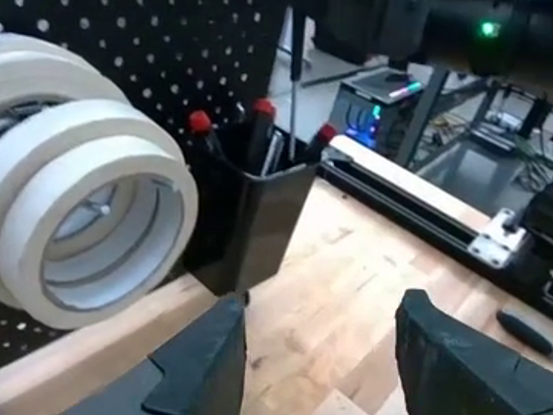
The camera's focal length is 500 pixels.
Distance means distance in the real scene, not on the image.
Prompt: Length of the straight line joining the spot at column 106, row 124 and the spot at column 490, row 285? Tell me briefly.
Response: It's about 25 inches.

Prompt: How far away does the spot at column 428, row 112 sit from the point where this was shot? Tell me briefly.
Response: Maybe 82 inches.

Prompt: Please tell me whether the spot at column 161, row 308 or the spot at column 186, row 57 is farther from the camera. Tell me briefly.
Response: The spot at column 161, row 308 is further away.

Prompt: Which of the spot at column 106, row 124 and the spot at column 490, row 285 is at the front, depth-wise? Tell me briefly.
Response: The spot at column 106, row 124 is the nearer one.

Prompt: How far is the spot at column 428, row 112 from the spot at column 186, row 57? Tell me briefly.
Response: Somewhere around 74 inches.

Prompt: What distance is the spot at column 2, row 104 from the camera at? Tell me briefly.
Response: The spot at column 2, row 104 sits about 9 inches away.

Prompt: Compute the depth of the spot at column 261, row 189 in camera coordinates. Tell me briefly.
Response: Around 15 inches.

Prompt: Calculate the distance from the spot at column 161, row 308 to the spot at column 2, row 104. Tell me briefly.
Response: Estimated: 13 inches.

